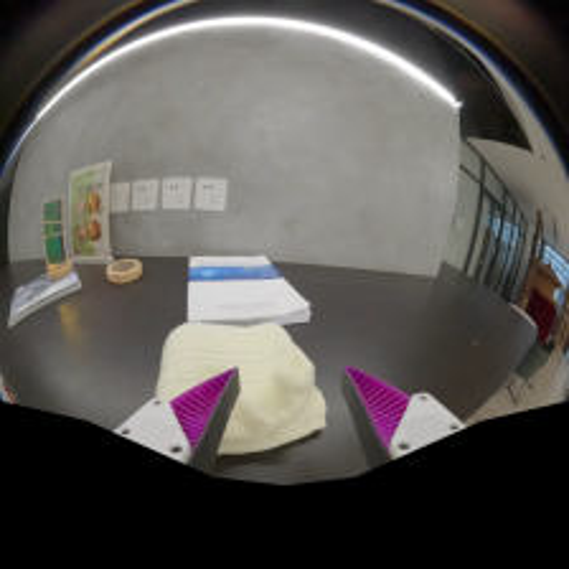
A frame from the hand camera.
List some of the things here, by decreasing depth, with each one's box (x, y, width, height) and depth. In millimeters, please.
- white wall socket: [452, 213, 13, 18]; 2986 mm
- white wall socket: [196, 178, 33, 33]; 547 mm
- white wall socket: [163, 178, 30, 33]; 526 mm
- white wall socket: [132, 180, 28, 31]; 500 mm
- white wall socket: [109, 183, 21, 30]; 477 mm
- tape roll: [107, 259, 35, 25]; 466 mm
- white booklet: [188, 257, 124, 68]; 431 mm
- cream cloth: [157, 323, 168, 132]; 183 mm

